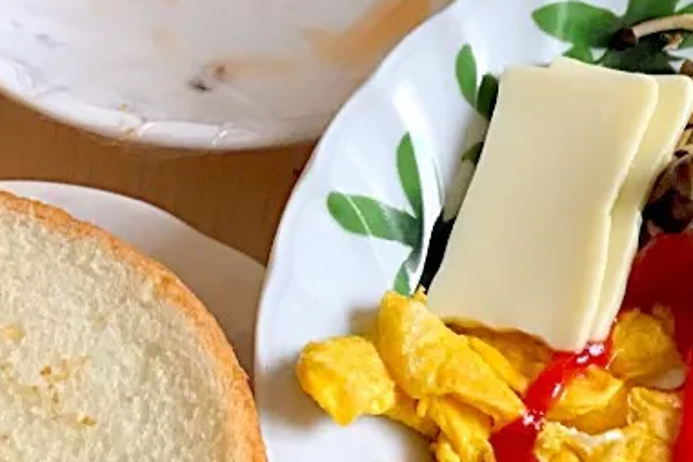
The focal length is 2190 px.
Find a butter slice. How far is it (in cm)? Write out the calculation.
Position in the image: (546, 202)
Edge pixels: (499, 330), (593, 68)
Size in pixels = sqrt((593 - 499)**2 + (330 - 68)**2) = 278 px
True size ~ 5.8 cm
Depth = focal length * true size / size in pixels = 2190 * 5.8 / 278 = 45.7 cm
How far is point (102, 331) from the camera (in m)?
0.443
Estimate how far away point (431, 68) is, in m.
0.461
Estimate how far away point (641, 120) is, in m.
0.459
